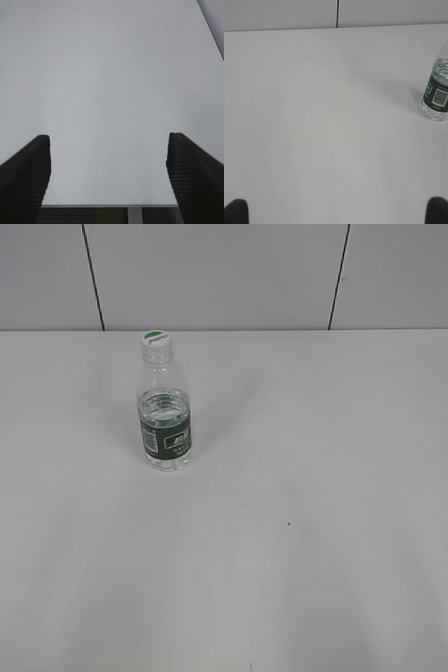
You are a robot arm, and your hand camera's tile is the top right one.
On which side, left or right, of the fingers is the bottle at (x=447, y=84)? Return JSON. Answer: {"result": "right"}
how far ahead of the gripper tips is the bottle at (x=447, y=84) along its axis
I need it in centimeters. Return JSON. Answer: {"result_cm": 34.9}
